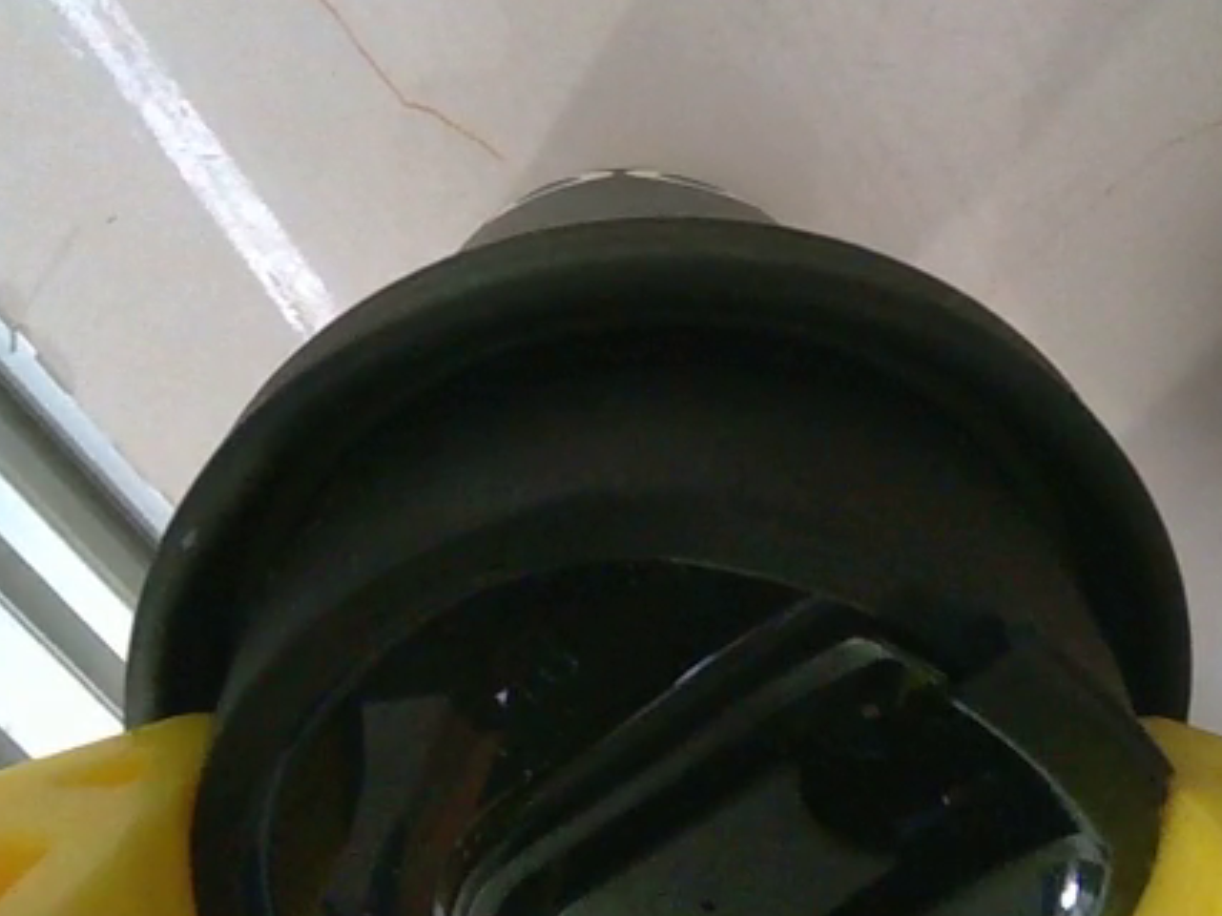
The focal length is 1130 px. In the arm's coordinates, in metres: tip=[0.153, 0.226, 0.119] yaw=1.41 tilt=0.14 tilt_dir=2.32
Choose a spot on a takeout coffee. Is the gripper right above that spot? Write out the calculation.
Takeout coffee: pixel (671, 628)
Going straight down, the gripper lands at: (680, 771)
Offset right in the picture ≈ -0.001 m
Offset up in the picture ≈ 0.021 m
Picture right, in the arm's axes = (cos(yaw), sin(yaw)) = (cos(1.41), sin(1.41)) = (0.160, 0.987)
Picture up, in the arm's axes = (-sin(yaw), cos(yaw)) = (-0.987, 0.160)
Move = offset right · picture right + offset up · picture up = -0.001 · (0.160, 0.987) + 0.021 · (-0.987, 0.160) = (-0.021, 0.002) m
Target = tip + move = (0.153, 0.226) + (-0.021, 0.002) = (0.132, 0.228) m
Distance to move = √((-0.021)² + 0.002²) = 0.021 m
Lined up (within 0.02 m)? 0.021 ≥ 0.02, so no
